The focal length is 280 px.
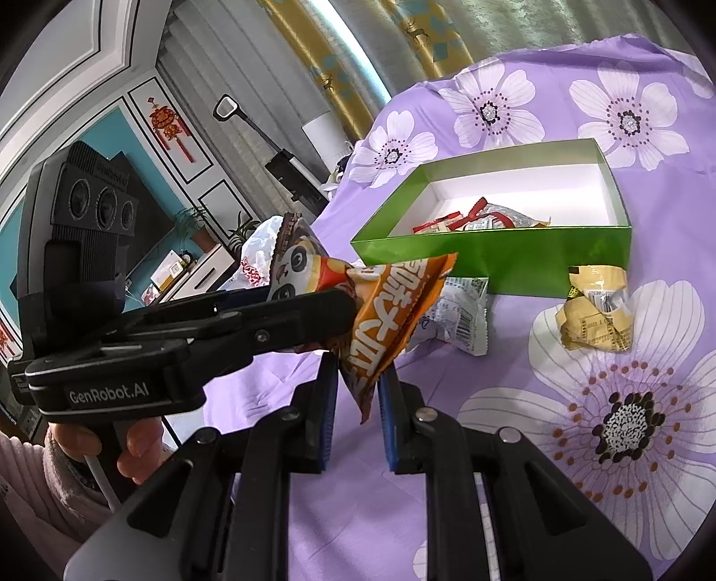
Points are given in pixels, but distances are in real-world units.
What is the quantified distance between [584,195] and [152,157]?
9.141ft

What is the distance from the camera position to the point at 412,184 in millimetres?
379

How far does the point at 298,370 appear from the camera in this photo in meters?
0.292

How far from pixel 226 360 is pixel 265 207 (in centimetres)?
254.3

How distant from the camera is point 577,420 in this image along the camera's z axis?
0.381 ft

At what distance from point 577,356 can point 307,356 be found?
0.266 metres

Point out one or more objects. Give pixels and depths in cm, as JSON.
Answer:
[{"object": "panda bag", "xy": [389, 308], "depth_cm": 10.7}, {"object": "crumpled yellow packet", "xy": [595, 313], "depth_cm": 12.4}, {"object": "white packet", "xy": [461, 308], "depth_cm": 19.8}, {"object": "green box", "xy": [537, 254], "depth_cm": 17.5}]

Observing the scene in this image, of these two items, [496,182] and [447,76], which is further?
[447,76]

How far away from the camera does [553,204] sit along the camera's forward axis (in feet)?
0.892

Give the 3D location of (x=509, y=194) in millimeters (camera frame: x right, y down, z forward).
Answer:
(217, -141, 337)

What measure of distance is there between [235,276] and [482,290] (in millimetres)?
1080

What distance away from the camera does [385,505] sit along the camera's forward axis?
140mm

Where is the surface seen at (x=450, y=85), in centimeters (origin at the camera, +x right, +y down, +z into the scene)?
(19.5, -44.1, 44.0)

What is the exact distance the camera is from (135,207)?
4.87 inches

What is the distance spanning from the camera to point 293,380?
28.4 centimetres

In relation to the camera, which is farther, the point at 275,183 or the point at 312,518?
the point at 275,183

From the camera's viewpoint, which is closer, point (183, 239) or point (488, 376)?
point (488, 376)

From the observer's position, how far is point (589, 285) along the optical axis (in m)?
0.130
